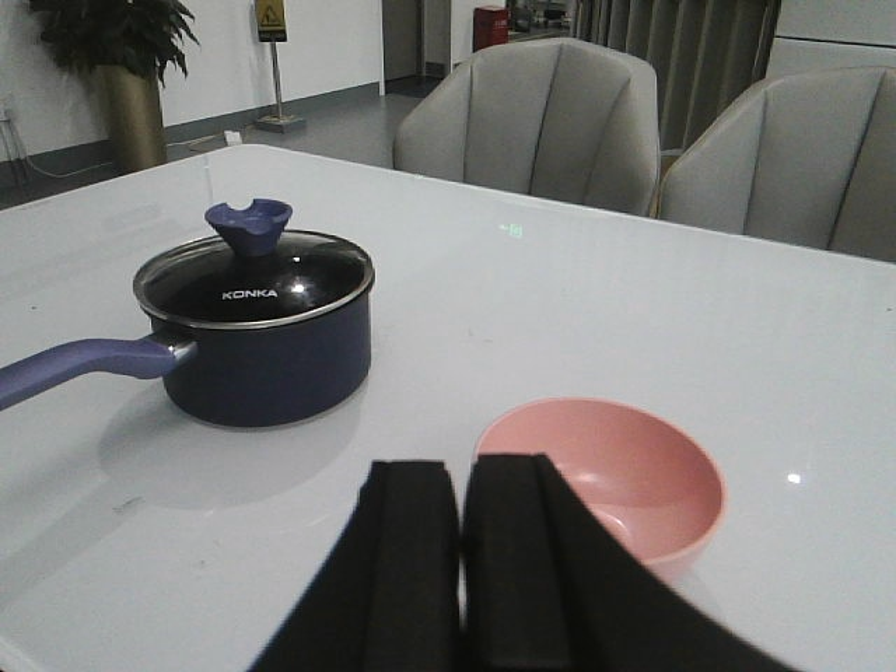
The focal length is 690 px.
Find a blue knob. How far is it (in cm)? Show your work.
Location: (249, 230)
Edge pixels: (213, 228), (284, 228)
Apparent span = 284 - 213 = 71 px
Actual span ≈ 4.9 cm
Depth = focal length * actual span / apparent span = 690 * 4.9 / 71 = 47.6 cm
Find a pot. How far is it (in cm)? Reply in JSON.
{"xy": [256, 307], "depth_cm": 46.5}
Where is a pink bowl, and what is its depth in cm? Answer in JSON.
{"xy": [646, 479], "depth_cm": 42.1}
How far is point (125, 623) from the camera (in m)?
0.354
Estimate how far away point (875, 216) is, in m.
1.016
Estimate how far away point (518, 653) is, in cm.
7.4
